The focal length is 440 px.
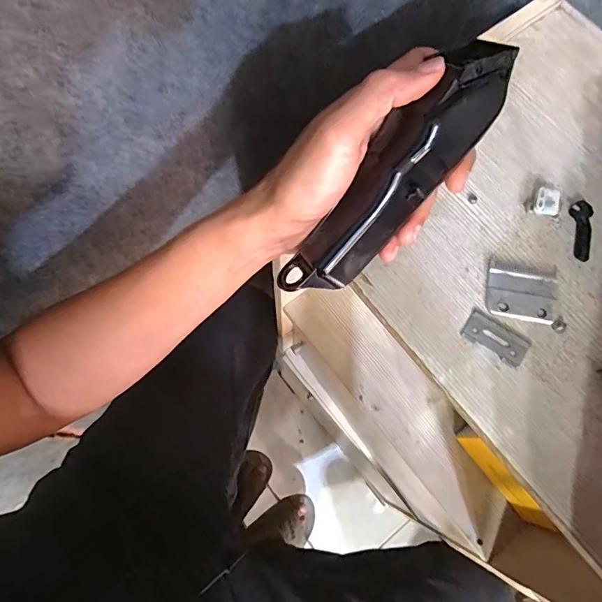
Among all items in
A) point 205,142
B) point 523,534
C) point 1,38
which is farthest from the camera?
point 523,534

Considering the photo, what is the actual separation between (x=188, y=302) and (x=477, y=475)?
41.1 cm

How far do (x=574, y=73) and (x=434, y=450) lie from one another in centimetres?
40.7

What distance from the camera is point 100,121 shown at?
0.355m

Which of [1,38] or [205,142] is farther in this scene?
[205,142]

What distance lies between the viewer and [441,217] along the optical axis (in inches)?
12.38

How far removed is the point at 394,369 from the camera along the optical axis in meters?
0.554

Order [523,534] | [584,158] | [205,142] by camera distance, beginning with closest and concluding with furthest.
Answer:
1. [584,158]
2. [205,142]
3. [523,534]

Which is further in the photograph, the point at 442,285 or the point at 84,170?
the point at 84,170

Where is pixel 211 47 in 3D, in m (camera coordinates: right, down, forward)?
(-0.074, -0.208, 0.364)

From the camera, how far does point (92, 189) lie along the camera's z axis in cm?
40.7

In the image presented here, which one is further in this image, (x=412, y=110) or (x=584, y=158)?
(x=584, y=158)

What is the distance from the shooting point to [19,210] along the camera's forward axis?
366 millimetres

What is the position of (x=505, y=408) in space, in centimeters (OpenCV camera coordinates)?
(12.7, 6.7, 27.5)

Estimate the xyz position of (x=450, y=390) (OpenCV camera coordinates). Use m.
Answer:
(0.094, 0.056, 0.277)

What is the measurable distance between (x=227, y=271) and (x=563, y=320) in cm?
22.4

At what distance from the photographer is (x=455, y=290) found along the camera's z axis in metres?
0.298

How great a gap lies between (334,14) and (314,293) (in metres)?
0.308

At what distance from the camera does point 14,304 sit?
0.454 metres

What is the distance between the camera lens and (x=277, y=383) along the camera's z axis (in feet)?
3.820

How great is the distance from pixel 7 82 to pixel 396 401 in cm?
47.7

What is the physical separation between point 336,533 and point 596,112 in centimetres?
99.2

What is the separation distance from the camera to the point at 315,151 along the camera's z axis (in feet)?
0.763
